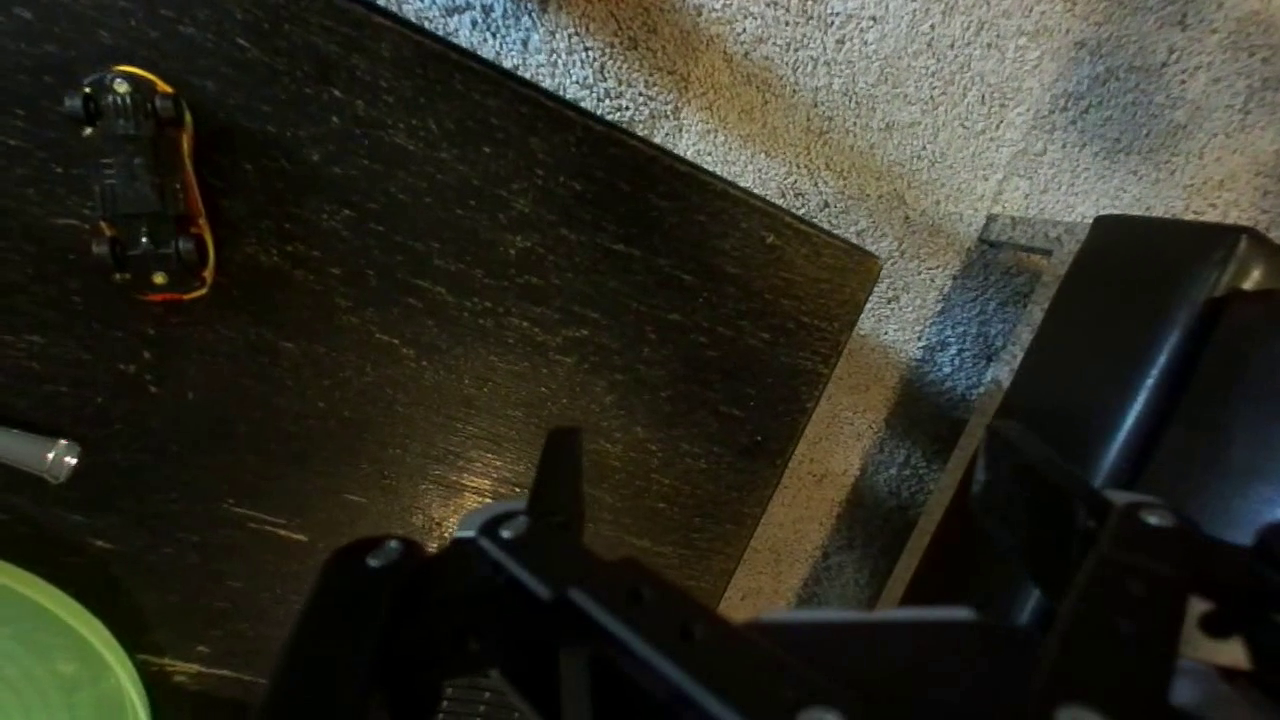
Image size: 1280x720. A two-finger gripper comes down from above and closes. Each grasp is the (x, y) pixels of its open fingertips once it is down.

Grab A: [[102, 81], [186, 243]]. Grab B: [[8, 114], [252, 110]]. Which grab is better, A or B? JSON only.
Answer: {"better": "B", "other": "too_narrow"}

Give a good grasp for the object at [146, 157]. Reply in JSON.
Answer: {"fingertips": [[62, 192], [234, 185]]}

